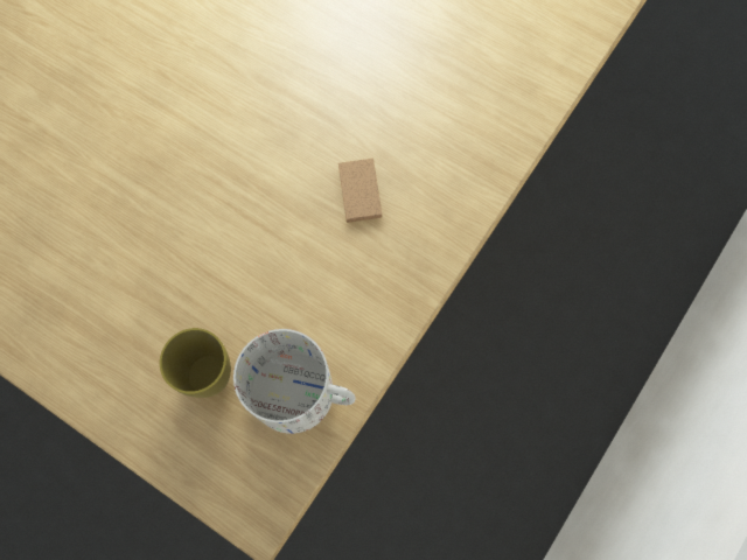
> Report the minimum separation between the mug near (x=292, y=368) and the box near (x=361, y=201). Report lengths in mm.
171
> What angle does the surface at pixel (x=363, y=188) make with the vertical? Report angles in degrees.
90
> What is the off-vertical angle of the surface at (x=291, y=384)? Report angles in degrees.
90
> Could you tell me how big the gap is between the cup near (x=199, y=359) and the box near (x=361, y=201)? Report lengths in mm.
217
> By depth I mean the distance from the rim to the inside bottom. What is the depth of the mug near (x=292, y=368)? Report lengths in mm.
91
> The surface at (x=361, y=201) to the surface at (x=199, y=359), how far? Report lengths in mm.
273
